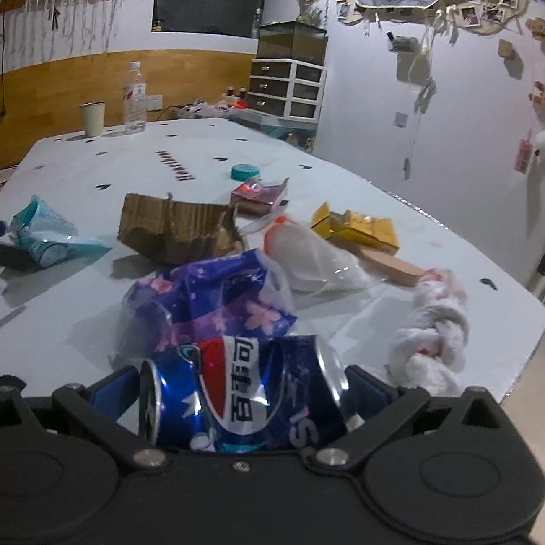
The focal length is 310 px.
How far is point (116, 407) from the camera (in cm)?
10.2
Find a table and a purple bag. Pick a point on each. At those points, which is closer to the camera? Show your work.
Table: at (78, 176), depth ≈ 49.0 cm
Purple bag: at (212, 294), depth ≈ 20.4 cm
Compare the depths: 20.4 < 49.0
Answer: purple bag
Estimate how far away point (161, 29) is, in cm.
119.7
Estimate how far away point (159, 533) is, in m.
0.036
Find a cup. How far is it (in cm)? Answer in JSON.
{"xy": [93, 119], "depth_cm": 75.8}
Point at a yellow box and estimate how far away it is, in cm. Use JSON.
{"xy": [359, 231], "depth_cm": 31.2}
